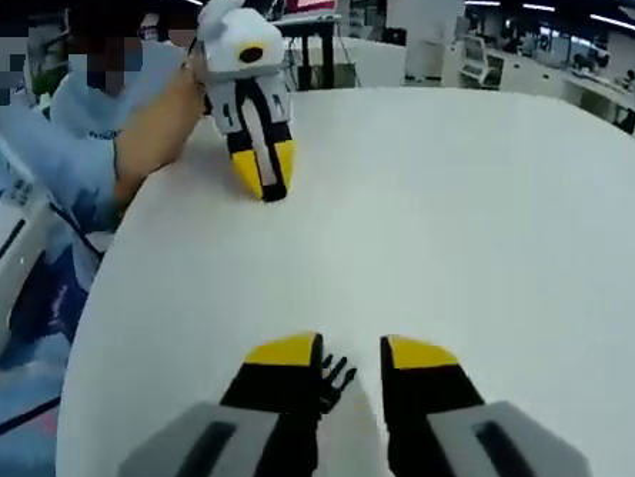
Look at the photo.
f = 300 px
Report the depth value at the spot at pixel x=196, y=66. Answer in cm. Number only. 27.5
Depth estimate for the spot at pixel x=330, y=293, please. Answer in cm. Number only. 19.1
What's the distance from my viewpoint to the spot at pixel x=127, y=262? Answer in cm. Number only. 22.0
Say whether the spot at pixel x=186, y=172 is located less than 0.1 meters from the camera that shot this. no
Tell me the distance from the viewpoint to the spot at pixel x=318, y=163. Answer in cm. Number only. 33.3
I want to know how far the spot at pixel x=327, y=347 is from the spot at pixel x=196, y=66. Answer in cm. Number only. 30.6
